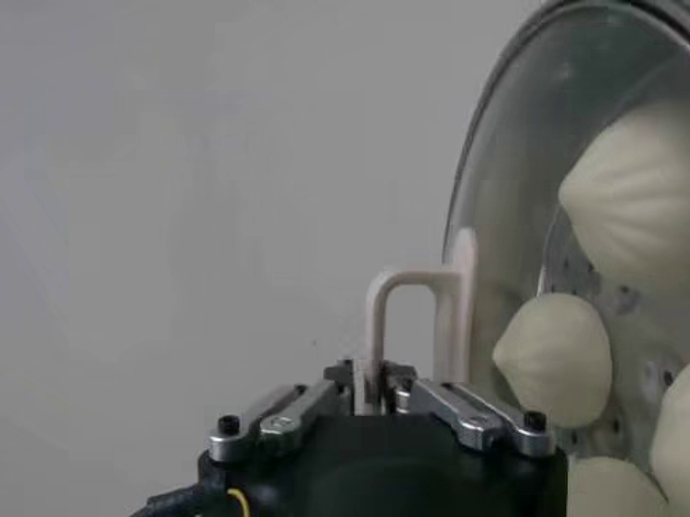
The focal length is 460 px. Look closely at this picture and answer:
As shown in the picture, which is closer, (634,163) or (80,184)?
(634,163)

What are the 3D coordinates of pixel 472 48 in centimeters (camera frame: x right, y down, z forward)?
(14.4, -23.6, 51.9)

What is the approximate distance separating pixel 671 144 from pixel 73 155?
1.822 ft

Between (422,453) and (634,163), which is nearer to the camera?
(422,453)

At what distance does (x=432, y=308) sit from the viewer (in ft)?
1.76

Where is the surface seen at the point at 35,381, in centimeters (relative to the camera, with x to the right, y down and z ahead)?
(-36.4, 14.4, 53.5)

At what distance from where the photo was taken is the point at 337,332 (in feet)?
1.77

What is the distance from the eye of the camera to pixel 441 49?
518 millimetres

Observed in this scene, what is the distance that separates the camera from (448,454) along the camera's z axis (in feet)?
0.49

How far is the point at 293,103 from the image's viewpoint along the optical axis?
520 millimetres

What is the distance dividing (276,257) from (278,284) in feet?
0.10

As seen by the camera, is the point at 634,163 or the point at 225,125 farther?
the point at 225,125

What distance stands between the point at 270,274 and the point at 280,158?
13.3 cm

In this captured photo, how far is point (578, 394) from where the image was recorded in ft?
0.92

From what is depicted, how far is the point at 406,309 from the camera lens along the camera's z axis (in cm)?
54.3

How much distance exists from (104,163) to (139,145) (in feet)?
0.15

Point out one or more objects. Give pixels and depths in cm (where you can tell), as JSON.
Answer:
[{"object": "glass cover", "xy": [508, 156]}, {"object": "handle", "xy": [402, 316], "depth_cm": 54.3}]

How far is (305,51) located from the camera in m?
0.52
